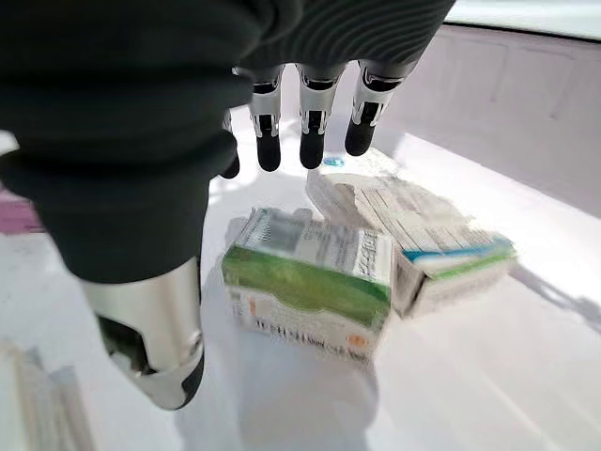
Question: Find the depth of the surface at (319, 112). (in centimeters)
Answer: 12.9

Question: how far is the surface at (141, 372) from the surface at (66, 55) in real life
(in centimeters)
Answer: 6.5

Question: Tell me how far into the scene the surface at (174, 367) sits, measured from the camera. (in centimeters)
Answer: 7.2

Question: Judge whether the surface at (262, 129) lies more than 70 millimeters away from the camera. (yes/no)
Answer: yes

